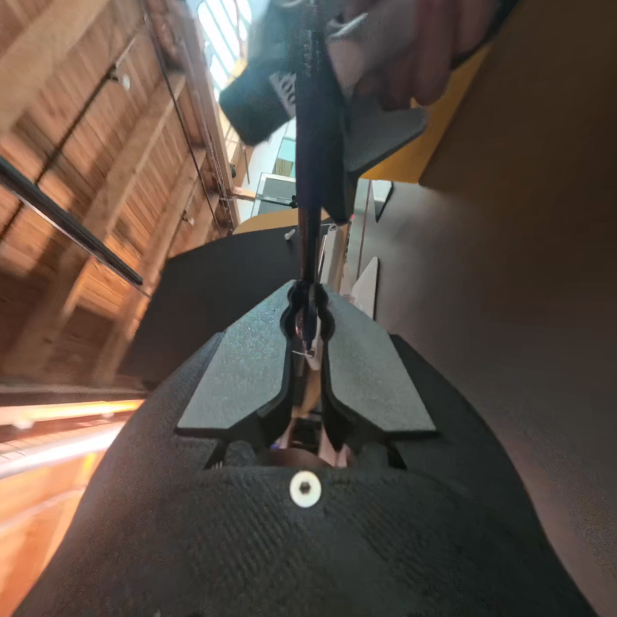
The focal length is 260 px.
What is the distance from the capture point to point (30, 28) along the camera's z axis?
6.908 feet

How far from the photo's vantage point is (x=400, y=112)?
0.459 feet

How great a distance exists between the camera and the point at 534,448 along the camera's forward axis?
12.1 cm

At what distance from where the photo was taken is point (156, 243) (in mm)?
4369

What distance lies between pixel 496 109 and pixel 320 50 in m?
0.191

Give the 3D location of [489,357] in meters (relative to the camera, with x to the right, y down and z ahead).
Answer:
(0.111, 0.030, 0.158)

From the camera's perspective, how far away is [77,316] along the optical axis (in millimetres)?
3204

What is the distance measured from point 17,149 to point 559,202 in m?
3.622

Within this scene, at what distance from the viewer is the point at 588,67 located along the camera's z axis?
0.440 ft

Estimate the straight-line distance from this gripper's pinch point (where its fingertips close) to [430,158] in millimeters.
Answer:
268

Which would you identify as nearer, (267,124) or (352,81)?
(352,81)

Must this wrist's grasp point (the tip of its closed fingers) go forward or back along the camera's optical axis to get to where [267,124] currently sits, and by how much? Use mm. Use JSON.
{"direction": "forward", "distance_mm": 68}

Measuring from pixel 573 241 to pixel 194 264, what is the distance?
55.3 centimetres

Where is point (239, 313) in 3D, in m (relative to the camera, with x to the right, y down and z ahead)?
(-0.109, 0.008, 0.409)

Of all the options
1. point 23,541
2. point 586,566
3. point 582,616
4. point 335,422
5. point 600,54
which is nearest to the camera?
point 582,616

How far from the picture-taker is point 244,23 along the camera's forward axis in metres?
4.902

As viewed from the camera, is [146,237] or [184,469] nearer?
[184,469]

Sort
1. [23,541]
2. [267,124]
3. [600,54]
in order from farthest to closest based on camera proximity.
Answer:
[23,541] → [267,124] → [600,54]

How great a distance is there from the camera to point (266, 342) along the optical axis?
0.092 meters

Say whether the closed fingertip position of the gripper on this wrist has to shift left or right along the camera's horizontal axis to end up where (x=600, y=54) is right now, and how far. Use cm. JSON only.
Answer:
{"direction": "right", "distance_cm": 14.7}

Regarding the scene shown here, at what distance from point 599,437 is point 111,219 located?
4.003 metres

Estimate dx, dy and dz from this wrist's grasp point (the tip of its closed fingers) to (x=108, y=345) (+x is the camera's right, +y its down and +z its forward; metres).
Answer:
(-2.916, 0.555, 3.615)

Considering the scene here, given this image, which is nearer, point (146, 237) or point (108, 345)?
point (108, 345)

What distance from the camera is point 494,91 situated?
21.1cm

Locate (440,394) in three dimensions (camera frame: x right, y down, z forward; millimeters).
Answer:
(37, 24, 73)

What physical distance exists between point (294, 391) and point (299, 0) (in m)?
0.310

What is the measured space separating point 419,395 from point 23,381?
3652 mm
